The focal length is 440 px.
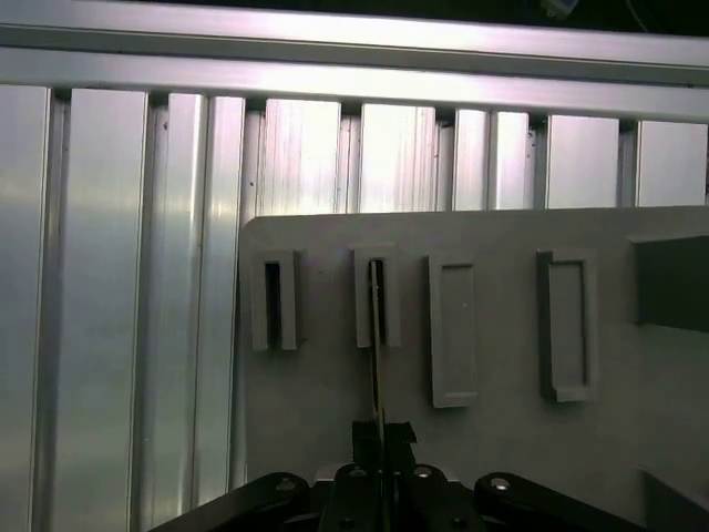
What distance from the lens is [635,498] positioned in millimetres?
176

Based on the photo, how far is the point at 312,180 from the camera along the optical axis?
0.18 metres

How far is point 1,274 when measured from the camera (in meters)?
0.18

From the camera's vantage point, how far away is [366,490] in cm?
10.6

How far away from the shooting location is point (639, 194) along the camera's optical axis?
0.19 metres

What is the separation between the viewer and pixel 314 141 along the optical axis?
0.599 feet

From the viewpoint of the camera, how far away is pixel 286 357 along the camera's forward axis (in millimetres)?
173

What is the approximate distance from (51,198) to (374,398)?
156mm

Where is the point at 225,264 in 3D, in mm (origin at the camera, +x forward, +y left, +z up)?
(181, 53, 3)

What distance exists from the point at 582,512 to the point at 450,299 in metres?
0.09

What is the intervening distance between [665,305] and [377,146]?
0.13 metres

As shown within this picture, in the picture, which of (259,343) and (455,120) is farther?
(455,120)

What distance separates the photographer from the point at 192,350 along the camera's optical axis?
7.12 inches

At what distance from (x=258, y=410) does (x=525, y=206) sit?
0.457 feet

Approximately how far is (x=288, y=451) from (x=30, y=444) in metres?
0.11

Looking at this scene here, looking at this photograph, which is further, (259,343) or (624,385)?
(624,385)

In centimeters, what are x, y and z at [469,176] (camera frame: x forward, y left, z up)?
(18.4, -4.8, 4.0)

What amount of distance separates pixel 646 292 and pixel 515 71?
0.11 metres

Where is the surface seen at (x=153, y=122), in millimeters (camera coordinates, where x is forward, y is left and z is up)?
(183, 84, 63)

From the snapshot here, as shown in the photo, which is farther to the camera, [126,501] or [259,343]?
[126,501]

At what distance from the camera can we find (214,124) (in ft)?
0.60
